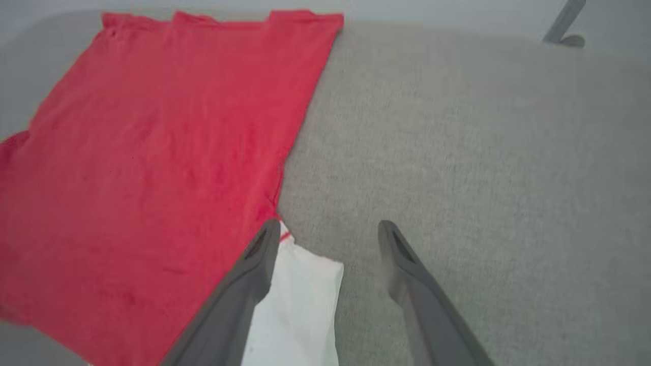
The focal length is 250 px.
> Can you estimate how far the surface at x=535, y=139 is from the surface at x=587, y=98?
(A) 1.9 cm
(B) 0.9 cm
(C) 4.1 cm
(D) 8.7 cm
D
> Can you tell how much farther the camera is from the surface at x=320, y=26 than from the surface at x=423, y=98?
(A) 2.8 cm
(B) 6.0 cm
B
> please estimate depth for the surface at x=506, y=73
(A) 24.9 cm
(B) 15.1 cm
A
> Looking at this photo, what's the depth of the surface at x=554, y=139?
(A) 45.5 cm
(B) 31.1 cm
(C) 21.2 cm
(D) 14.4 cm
C
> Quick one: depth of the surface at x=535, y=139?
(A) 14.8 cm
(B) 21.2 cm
B
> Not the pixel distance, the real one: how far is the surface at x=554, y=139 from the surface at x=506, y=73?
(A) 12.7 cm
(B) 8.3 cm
B
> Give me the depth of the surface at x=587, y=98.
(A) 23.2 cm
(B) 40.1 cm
A
